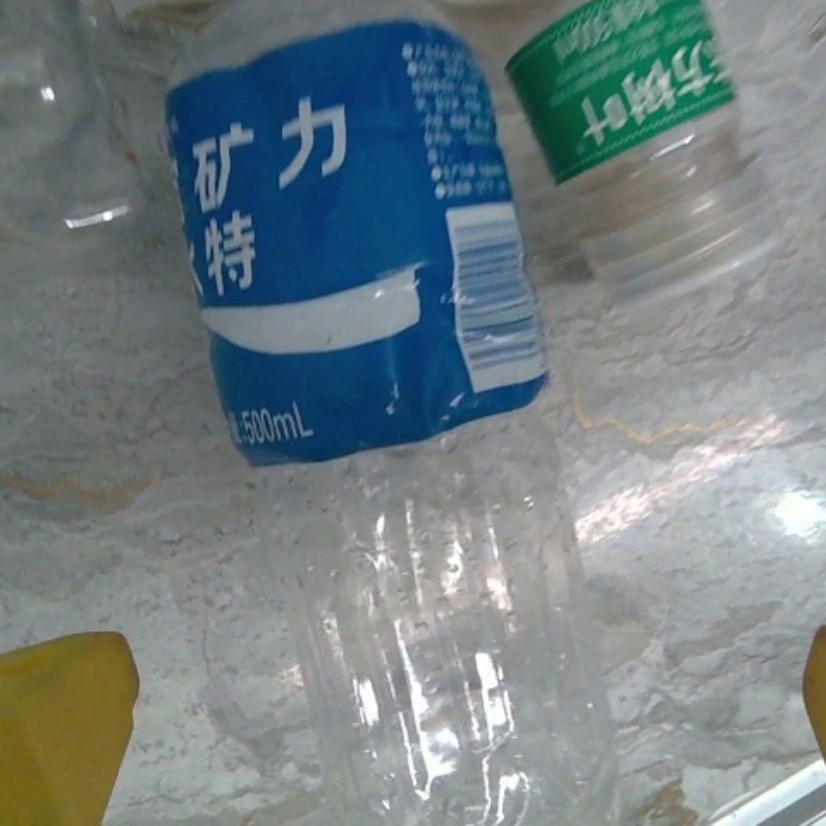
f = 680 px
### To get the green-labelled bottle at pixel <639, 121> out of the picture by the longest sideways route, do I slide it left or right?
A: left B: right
A

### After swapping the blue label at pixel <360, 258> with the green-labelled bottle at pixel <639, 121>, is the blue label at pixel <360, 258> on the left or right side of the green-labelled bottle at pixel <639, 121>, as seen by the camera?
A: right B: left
A

